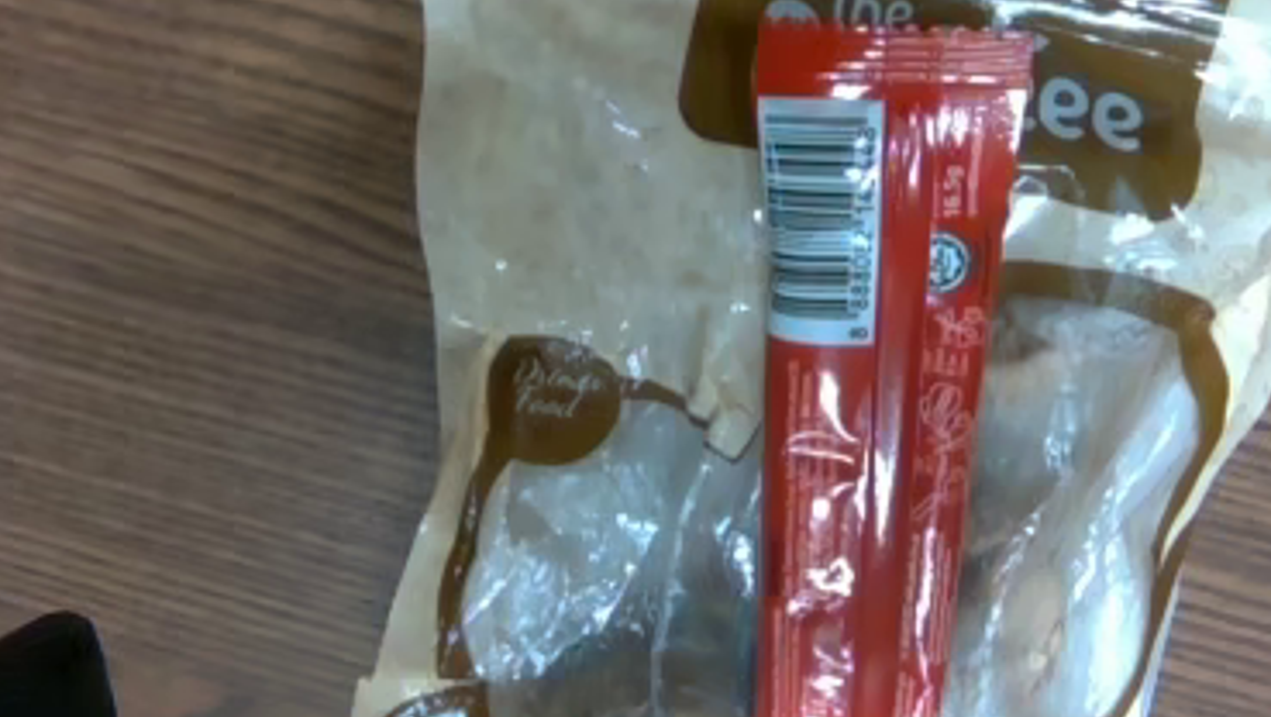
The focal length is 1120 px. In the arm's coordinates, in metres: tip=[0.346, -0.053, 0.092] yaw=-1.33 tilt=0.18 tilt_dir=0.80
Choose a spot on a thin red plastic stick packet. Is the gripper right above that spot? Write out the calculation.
Thin red plastic stick packet: pixel (893, 105)
Where the gripper would land: (721, 369)
Offset right in the image ≈ 0.021 m
Offset up in the image ≈ 0.040 m
Image right, in the arm's axes = (cos(yaw), sin(yaw)) = (cos(-1.33), sin(-1.33)) = (0.238, -0.971)
Image up, in the arm's axes = (-sin(yaw), cos(yaw)) = (0.971, 0.238)
Move = offset right · image right + offset up · image up = 0.021 · (0.238, -0.971) + 0.040 · (0.971, 0.238) = (0.044, -0.011) m
New position = tip + move = (0.346, -0.053) + (0.044, -0.011) = (0.390, -0.064) m
Distance to move = √(0.044² + (-0.011)²) = 0.045 m
Lined up (within 0.02 m)? 0.045 ≥ 0.02, so no
